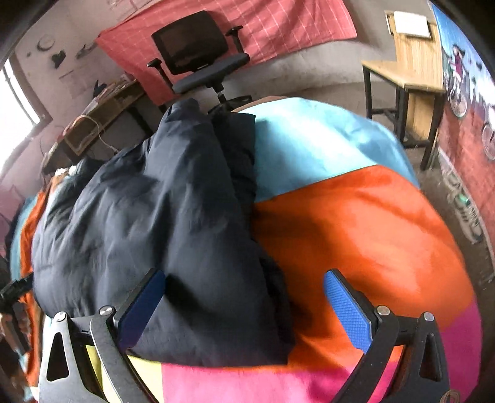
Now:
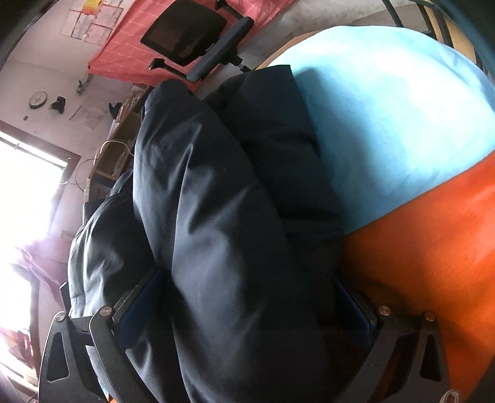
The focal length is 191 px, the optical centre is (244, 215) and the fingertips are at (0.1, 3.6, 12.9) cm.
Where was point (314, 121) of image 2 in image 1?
[256, 149]
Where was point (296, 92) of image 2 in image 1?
[252, 132]
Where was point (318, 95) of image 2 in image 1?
[264, 136]
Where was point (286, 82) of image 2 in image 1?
[249, 125]
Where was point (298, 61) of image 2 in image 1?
[261, 114]
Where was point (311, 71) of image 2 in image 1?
[265, 122]
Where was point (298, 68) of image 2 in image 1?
[259, 118]
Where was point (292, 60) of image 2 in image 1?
[258, 112]
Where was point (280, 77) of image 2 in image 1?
[248, 121]
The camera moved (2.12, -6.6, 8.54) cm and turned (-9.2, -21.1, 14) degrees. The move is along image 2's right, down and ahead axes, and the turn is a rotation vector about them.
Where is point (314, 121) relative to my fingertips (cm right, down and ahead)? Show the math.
In image 1: (256, 149)
Lens distortion: too large to triangulate
Depth by eye ≈ 11.5 cm
Right of the camera ≈ 4.9 cm
Down from the camera ≈ -6.6 cm
From the fingertips = (right, down, depth) - fingertips = (4.9, -6.6, 11.5) - (0.1, 3.6, 12.9) = (4.8, -10.2, -1.4) cm
Between the fingers? no
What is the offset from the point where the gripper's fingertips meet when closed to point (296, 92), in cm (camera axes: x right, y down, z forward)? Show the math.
In image 1: (252, 132)
Lens distortion: too large to triangulate
Depth by eye ≈ 11.1 cm
Right of the camera ≈ 3.7 cm
Down from the camera ≈ -8.7 cm
From the fingertips = (right, down, depth) - fingertips = (3.7, -8.7, 11.1) - (0.1, 3.6, 12.9) = (3.6, -12.3, -1.8) cm
Between the fingers? no
